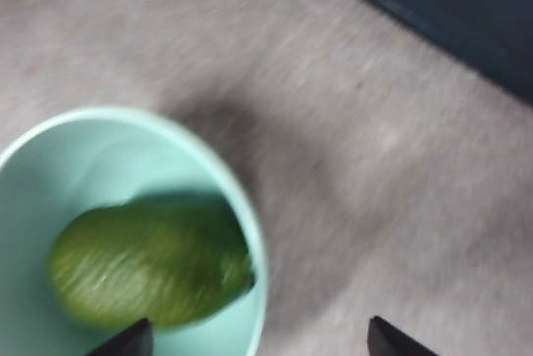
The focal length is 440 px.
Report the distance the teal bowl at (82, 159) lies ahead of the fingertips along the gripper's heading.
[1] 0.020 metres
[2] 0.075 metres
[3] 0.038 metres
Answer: 2
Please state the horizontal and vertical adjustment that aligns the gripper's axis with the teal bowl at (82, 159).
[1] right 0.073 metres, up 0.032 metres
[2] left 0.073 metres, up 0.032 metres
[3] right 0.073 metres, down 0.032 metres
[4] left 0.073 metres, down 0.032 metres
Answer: 2
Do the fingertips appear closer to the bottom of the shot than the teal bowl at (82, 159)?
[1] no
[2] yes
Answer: 2
